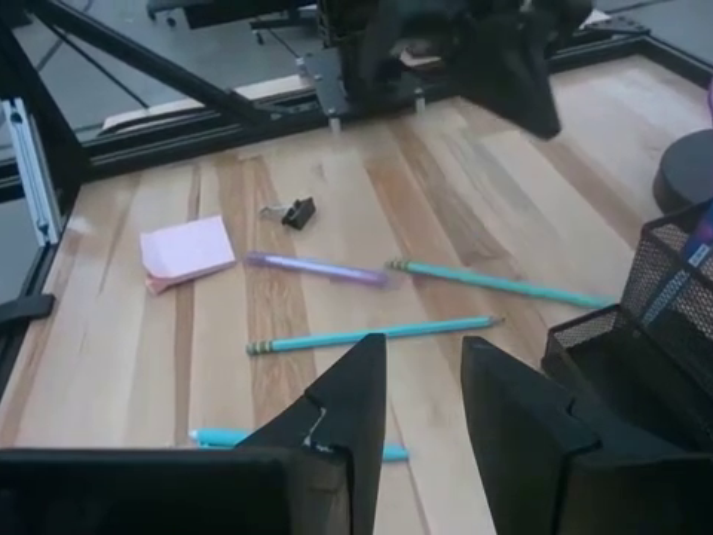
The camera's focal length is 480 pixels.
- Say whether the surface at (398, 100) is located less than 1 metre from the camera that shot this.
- yep
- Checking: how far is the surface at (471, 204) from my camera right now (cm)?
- about 44 centimetres
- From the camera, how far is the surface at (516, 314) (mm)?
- about 343 millimetres
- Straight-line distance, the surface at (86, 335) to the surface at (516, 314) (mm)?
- about 336 millimetres
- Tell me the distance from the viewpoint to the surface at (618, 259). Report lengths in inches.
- about 14 inches
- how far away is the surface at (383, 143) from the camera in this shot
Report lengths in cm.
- about 54 centimetres
